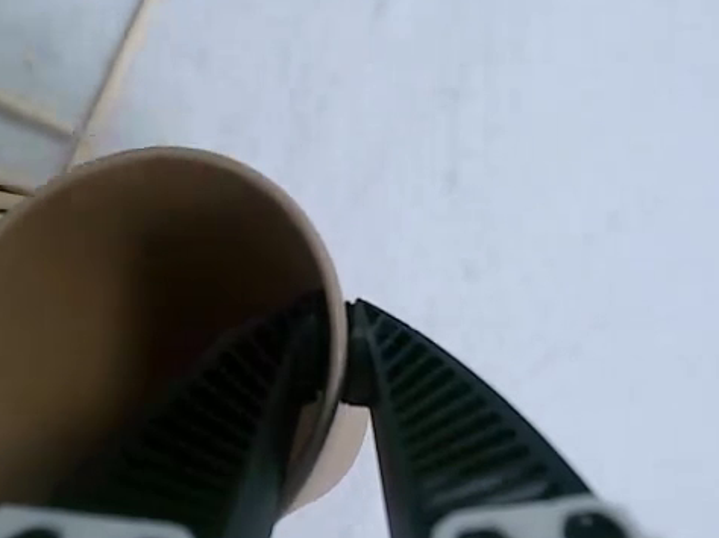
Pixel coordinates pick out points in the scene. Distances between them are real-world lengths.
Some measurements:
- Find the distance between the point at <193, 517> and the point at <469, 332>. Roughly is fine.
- 19 cm.
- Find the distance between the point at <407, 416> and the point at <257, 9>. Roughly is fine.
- 19 cm.
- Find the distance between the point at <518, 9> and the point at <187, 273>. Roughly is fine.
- 17 cm.
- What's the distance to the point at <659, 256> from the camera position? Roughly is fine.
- 28 cm.
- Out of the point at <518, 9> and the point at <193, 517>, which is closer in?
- The point at <193, 517>.
